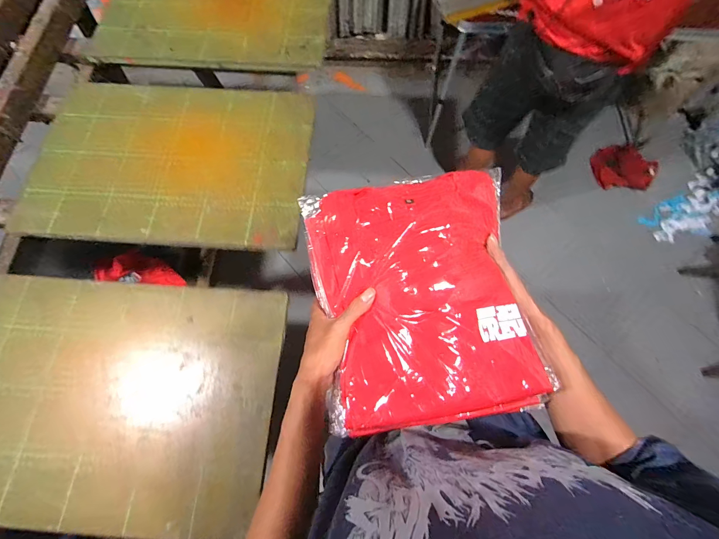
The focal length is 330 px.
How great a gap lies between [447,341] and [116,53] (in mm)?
1056

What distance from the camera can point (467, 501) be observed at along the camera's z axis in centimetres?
24.2

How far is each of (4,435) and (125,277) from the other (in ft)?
2.509

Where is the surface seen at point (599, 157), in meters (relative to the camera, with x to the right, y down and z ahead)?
(1.237, -0.575, 1.710)

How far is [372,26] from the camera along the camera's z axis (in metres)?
1.919

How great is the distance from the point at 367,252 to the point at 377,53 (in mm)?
2020

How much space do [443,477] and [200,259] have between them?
4.143 feet

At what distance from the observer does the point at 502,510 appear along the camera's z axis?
225 millimetres

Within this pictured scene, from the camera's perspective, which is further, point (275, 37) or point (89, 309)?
point (275, 37)

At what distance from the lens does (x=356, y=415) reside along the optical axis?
0.375 metres

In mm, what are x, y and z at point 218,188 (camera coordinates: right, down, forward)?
(-303, -173, 714)

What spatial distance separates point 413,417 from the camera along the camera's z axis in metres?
0.370

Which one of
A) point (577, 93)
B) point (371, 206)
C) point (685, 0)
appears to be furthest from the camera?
point (577, 93)

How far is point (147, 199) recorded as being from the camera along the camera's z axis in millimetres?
698

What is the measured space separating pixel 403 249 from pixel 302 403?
0.721 ft

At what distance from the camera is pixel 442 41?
1.865m

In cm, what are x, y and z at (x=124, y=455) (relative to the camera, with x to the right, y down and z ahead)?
(-38.8, 30.7, 54.9)

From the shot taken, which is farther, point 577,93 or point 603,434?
point 577,93

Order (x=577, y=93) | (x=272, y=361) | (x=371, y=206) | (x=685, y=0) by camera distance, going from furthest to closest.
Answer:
(x=577, y=93), (x=685, y=0), (x=272, y=361), (x=371, y=206)

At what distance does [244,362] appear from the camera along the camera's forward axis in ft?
1.963

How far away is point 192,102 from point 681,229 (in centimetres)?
218.6

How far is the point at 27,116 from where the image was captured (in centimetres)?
78.9

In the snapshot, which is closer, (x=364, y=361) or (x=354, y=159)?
(x=364, y=361)
